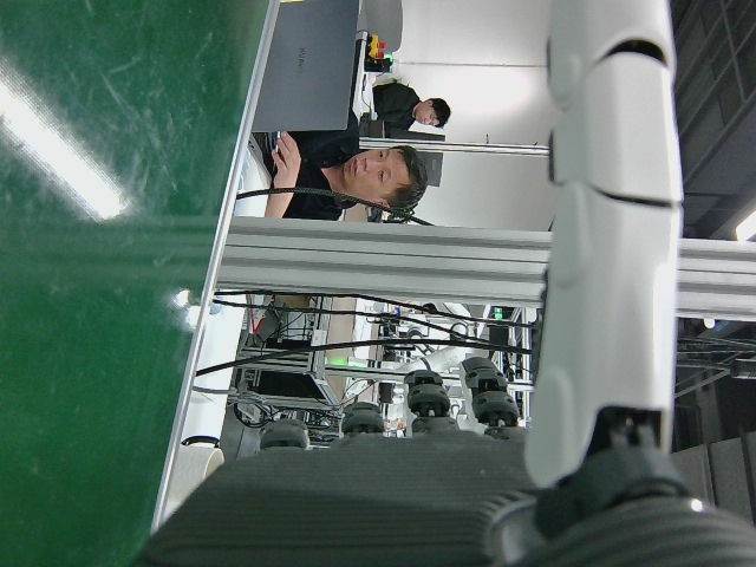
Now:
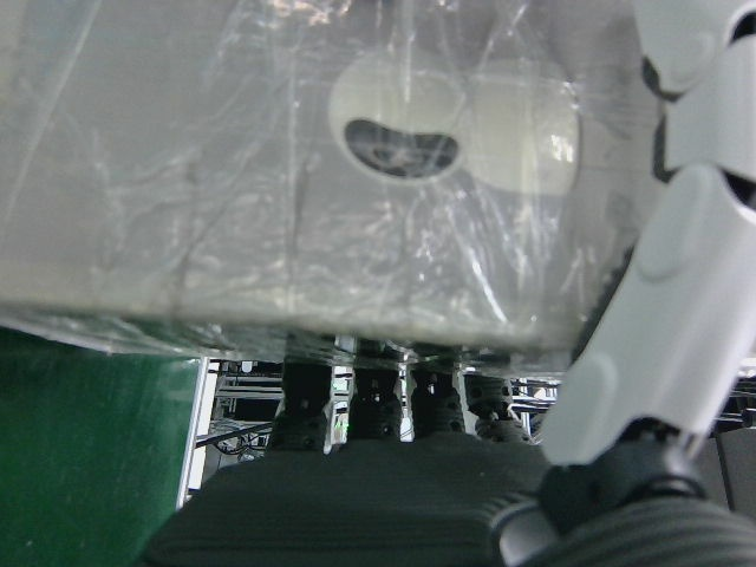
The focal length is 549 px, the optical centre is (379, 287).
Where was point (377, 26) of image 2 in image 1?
out of view
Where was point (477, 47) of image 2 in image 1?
out of view
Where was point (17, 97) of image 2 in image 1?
out of view
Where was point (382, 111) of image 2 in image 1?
out of view
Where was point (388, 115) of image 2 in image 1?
out of view
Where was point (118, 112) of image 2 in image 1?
out of view
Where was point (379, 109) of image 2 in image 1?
out of view
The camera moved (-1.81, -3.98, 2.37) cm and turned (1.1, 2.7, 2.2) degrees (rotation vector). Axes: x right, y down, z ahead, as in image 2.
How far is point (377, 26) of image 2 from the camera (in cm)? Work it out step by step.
Match in image 1: out of view, so can't triangulate
Depth by eye ≈ 12.5 cm
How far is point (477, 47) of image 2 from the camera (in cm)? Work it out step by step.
Match in image 1: out of view, so can't triangulate
Depth by eye ≈ 12.6 cm
